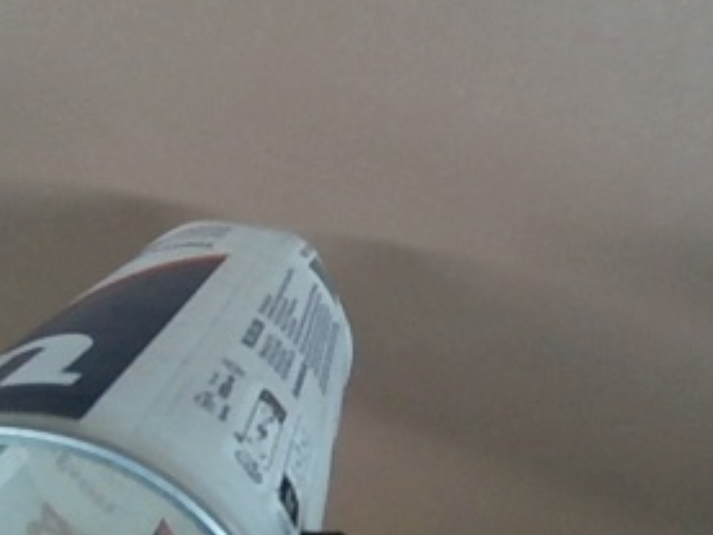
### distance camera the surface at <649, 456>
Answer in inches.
16.9 inches.

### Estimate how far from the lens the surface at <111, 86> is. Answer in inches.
15.1 inches.

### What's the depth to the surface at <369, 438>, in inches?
16.6 inches.

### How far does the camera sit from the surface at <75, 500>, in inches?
7.9 inches.

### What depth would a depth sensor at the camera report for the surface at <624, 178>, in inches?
15.8 inches.

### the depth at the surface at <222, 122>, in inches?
15.3 inches.

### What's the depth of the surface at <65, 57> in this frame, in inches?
15.0 inches.

